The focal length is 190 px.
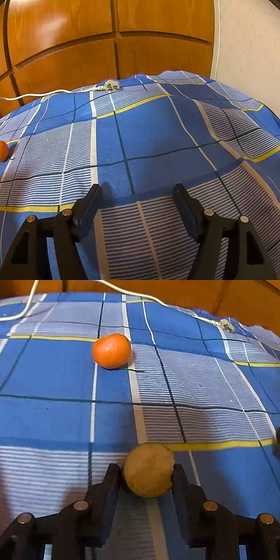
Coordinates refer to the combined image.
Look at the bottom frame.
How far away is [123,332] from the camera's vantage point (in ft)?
0.837

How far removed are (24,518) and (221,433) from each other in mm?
173

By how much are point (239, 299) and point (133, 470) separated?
53.7 cm

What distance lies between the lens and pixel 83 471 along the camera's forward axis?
0.411 ft

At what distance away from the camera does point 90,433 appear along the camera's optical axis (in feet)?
0.477

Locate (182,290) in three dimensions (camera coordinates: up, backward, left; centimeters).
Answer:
(31.5, -38.0, -10.1)

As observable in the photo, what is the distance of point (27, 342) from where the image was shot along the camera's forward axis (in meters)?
0.201

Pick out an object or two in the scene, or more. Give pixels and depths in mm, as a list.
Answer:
- small round tan-brown fruit (149, 470): 107 mm
- blue checked cloth (46, 376): 173 mm
- orange tangerine (111, 350): 176 mm

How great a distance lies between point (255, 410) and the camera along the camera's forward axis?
210 millimetres

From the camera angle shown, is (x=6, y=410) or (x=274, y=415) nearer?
(x=6, y=410)

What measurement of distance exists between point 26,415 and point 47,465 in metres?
0.051

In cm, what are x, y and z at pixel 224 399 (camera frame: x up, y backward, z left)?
(2.3, -20.8, -9.8)

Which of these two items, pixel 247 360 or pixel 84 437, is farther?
pixel 247 360

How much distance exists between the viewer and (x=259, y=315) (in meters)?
0.436

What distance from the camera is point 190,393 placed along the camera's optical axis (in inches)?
7.95

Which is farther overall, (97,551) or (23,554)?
(97,551)

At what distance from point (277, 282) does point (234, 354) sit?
374 millimetres

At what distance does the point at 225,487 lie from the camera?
13.7cm
